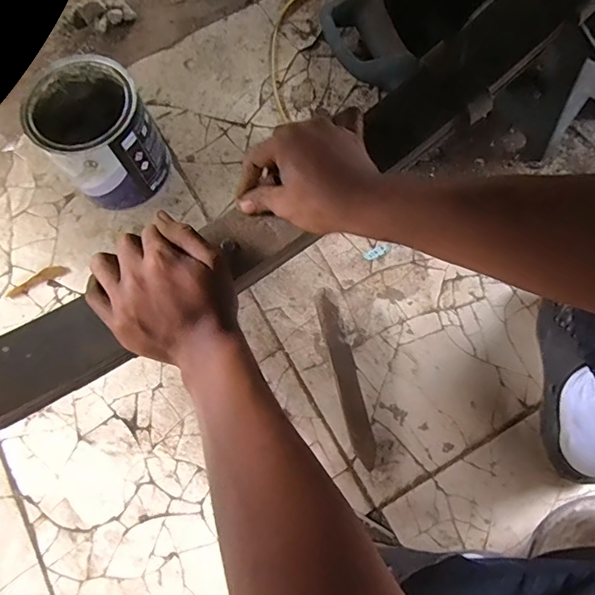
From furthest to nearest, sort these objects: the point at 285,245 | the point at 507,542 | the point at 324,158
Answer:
the point at 507,542 → the point at 285,245 → the point at 324,158

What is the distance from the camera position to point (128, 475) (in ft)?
1.98

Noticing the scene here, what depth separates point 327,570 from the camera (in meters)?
0.21

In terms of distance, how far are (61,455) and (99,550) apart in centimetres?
13.0

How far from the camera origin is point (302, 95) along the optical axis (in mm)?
743

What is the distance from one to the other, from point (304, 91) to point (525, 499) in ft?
2.21

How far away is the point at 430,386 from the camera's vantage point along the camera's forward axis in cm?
61.9

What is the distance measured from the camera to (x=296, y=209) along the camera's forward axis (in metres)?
0.37

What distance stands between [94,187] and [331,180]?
0.43 metres

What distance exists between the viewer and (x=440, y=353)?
0.63 metres

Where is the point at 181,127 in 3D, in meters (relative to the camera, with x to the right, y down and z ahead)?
(-0.185, -0.272, 0.729)

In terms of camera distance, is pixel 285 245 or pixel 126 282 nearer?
pixel 126 282

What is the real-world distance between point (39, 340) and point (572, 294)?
39.4cm

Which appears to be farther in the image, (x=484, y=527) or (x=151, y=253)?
(x=484, y=527)

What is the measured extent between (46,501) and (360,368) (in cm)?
44.6

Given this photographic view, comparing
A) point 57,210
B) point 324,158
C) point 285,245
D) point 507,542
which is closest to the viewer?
point 324,158

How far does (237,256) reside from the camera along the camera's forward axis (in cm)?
42.1

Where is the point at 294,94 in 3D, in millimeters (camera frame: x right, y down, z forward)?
(-5, -330, 743)

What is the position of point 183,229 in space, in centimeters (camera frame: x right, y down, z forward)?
(-9.3, -5.6, 37.3)

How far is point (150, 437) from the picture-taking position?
61.6 centimetres

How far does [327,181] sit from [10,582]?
0.61 meters

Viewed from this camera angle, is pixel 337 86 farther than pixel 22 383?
Yes

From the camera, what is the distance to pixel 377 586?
8.58 inches
